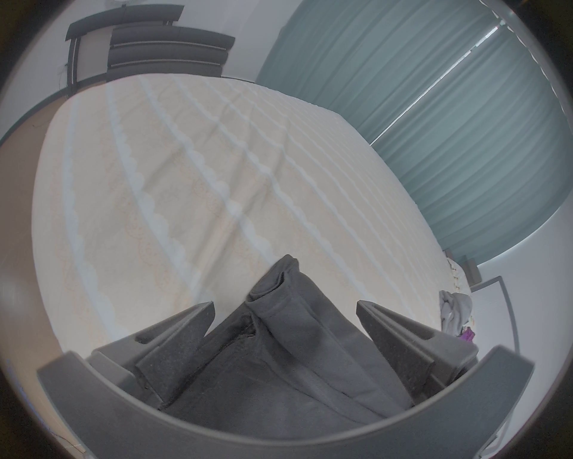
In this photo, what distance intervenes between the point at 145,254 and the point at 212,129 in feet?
0.652

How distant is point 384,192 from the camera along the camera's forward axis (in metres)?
0.497

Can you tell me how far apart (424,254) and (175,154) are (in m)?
0.779

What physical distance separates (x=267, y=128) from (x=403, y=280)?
434mm

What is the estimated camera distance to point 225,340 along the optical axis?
9.6cm

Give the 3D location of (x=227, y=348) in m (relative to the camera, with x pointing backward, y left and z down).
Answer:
(-0.095, 0.043, 0.090)

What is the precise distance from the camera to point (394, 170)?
1147 millimetres

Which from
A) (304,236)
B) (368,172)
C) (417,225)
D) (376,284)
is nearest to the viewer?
(304,236)

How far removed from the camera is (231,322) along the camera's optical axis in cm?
10.5

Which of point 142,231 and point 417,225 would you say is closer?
point 142,231

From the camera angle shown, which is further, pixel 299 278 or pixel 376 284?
pixel 376 284

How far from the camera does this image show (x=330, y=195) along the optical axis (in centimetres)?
27.1

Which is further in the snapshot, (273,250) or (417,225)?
(417,225)

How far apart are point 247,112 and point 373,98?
135.7cm

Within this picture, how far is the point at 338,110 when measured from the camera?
1167mm

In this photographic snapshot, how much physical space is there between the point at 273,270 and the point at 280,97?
59.4 centimetres

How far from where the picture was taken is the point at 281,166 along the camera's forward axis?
0.771ft

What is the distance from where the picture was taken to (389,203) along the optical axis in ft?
1.519

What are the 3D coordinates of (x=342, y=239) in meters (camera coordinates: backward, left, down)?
(-0.231, -0.088, 0.015)

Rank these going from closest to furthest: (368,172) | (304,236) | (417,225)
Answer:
(304,236) → (368,172) → (417,225)

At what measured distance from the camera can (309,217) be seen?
0.703ft

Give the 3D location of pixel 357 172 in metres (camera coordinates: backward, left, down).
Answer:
(-0.421, -0.215, -0.168)

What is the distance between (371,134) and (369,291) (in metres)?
1.438
